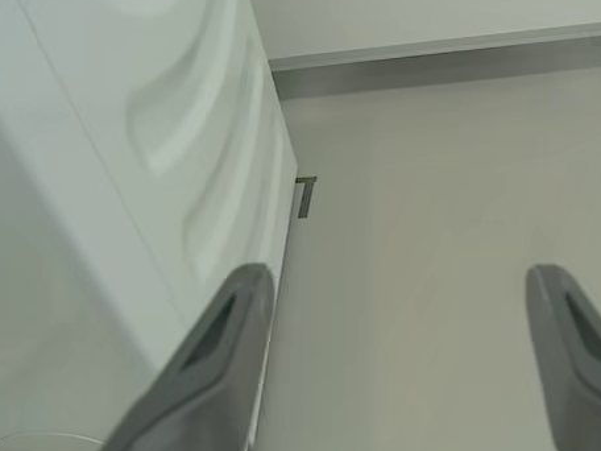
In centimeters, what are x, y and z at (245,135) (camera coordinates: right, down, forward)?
(-5.4, -8.6, 62.9)

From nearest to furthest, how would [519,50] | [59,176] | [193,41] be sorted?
[59,176]
[193,41]
[519,50]

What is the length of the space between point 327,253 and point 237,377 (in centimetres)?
61.8

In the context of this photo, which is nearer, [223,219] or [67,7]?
[67,7]

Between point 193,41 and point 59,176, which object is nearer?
point 59,176

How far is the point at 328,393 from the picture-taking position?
56.4 centimetres

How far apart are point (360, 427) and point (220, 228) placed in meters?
0.202

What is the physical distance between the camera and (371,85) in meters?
0.983

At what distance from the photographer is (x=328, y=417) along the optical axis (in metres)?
0.546

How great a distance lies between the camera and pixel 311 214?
77.0 cm

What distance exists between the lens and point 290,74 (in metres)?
1.063

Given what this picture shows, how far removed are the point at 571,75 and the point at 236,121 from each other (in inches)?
20.87

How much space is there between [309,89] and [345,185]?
0.882ft

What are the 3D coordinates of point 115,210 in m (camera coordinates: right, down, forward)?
(-0.099, -0.008, 0.355)

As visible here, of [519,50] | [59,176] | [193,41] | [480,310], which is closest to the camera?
[59,176]

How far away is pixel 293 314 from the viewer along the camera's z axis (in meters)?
0.648

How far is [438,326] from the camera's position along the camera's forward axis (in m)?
0.597

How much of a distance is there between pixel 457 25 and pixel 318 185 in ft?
0.919

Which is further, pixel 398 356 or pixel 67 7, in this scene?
pixel 398 356

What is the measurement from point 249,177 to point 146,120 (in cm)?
19.8

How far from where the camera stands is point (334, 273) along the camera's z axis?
683 mm

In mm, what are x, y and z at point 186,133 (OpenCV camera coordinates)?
(-81, -64, 468)

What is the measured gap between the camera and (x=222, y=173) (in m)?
0.528
